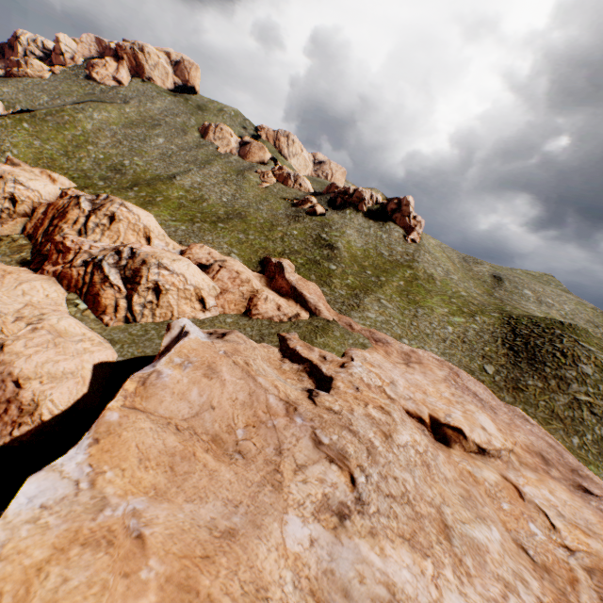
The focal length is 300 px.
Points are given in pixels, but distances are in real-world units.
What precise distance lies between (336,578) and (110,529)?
849 centimetres

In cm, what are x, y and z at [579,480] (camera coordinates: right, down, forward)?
(2109, 1360, 2284)

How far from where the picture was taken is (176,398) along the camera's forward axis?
1791 centimetres

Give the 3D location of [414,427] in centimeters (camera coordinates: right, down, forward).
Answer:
(760, 849, 2036)

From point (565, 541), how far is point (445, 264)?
5607 cm

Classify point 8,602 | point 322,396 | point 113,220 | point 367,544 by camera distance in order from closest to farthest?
1. point 8,602
2. point 367,544
3. point 322,396
4. point 113,220

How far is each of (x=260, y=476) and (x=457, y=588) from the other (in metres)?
9.66

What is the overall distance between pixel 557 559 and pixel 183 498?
20.2 meters

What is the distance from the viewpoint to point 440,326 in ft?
140

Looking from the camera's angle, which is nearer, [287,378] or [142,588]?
[142,588]

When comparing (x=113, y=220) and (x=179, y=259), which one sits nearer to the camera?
(x=179, y=259)

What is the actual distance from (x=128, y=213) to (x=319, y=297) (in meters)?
29.5

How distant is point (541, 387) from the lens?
33781mm

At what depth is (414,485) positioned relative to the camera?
54.3ft

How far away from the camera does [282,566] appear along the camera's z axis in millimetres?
11109

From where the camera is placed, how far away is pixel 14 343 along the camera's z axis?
22.7 meters

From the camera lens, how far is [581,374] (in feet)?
114

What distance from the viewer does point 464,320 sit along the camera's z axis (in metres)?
44.9

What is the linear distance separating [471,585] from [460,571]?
0.58 metres

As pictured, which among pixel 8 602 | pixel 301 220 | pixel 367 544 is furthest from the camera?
pixel 301 220

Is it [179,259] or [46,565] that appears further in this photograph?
[179,259]

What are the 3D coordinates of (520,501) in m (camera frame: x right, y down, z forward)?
(14.41, 13.17, 19.83)

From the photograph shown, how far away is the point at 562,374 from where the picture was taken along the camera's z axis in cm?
3494
